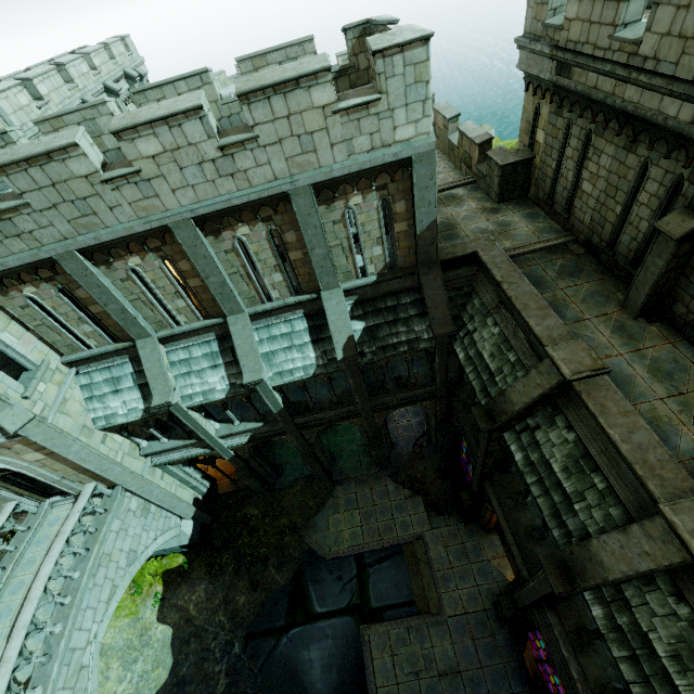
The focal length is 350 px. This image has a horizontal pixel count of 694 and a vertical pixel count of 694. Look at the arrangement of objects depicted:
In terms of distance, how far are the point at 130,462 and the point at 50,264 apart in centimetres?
827

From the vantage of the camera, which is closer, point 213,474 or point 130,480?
point 130,480

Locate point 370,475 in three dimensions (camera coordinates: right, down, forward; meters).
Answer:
(1.22, 6.72, 18.14)

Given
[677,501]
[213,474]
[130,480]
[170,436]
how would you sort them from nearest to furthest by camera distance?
1. [677,501]
2. [130,480]
3. [170,436]
4. [213,474]

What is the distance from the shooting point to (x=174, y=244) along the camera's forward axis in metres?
9.56

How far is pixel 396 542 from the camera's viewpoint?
16078mm

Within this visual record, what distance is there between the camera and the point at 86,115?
32.1 feet

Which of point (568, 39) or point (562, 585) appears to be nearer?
point (562, 585)

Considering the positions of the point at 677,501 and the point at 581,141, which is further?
the point at 581,141

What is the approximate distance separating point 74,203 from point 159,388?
5942 millimetres

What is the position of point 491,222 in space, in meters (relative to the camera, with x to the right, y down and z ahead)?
(5.38, -4.61, 12.89)

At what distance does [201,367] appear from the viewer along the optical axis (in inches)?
480

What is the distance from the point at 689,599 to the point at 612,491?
1797mm

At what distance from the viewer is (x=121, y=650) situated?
50.3 feet

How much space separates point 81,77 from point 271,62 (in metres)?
14.2

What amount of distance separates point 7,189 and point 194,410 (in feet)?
29.8

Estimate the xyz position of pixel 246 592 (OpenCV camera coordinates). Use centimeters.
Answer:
(-465, 1138, 1608)

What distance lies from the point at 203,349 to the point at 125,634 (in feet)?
46.8

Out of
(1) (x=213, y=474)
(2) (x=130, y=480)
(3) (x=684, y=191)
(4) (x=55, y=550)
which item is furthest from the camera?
(1) (x=213, y=474)

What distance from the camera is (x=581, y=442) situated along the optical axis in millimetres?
7668

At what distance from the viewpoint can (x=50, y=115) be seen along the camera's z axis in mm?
9680

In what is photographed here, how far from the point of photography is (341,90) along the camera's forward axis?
10.2 metres

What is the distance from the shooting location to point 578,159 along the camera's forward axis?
10.4 metres
